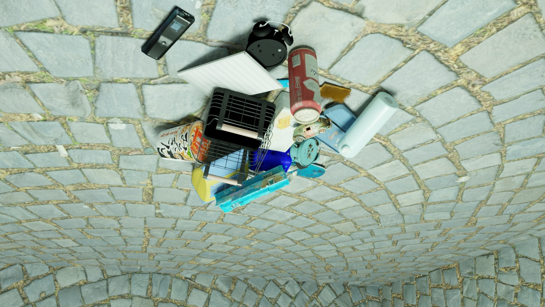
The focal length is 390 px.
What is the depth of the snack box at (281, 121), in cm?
108.9
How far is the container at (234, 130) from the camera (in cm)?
100.2
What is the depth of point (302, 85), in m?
0.82
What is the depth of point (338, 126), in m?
1.11
